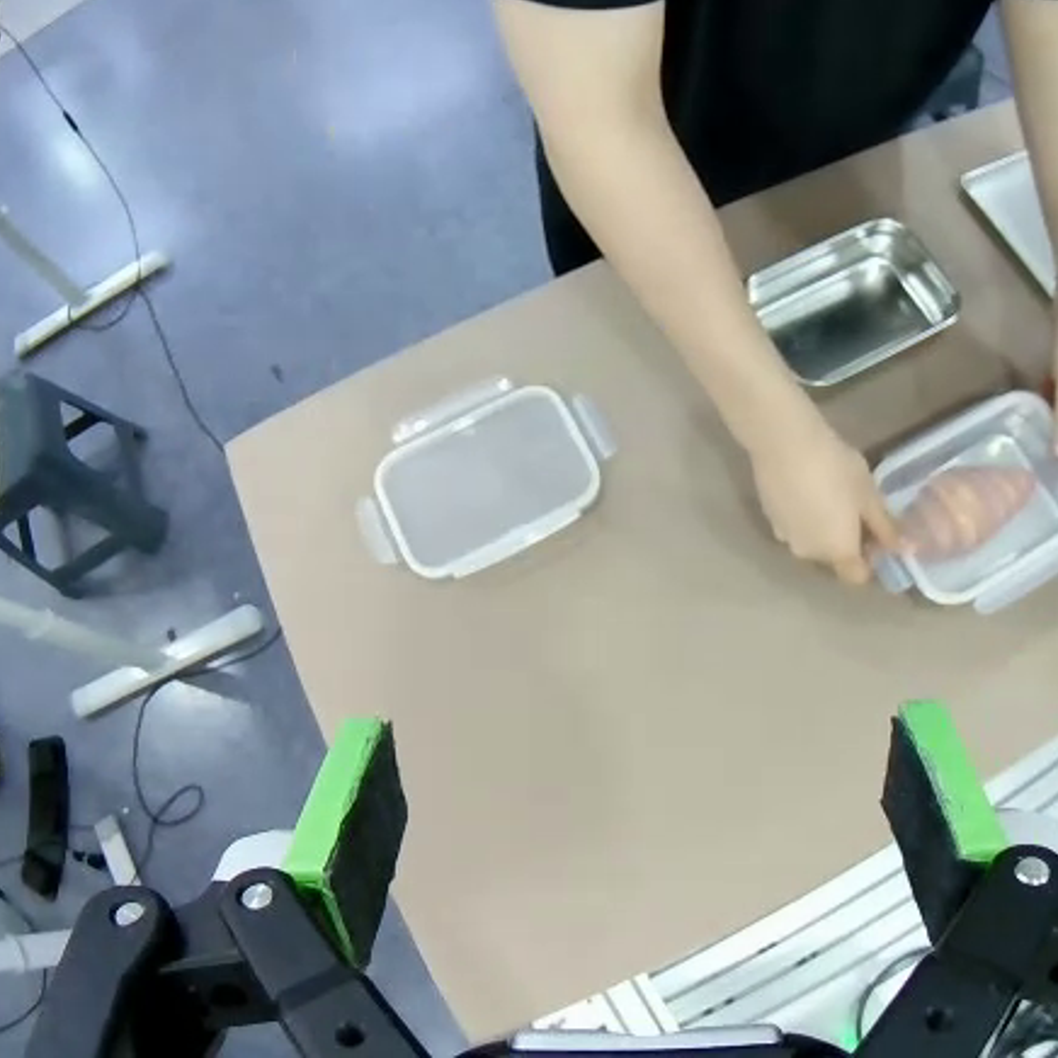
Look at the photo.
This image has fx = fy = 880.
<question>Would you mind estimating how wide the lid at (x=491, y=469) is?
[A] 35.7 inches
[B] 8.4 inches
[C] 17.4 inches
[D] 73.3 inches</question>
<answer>B</answer>
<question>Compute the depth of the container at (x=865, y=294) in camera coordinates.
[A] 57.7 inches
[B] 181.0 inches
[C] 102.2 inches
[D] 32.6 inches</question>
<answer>D</answer>
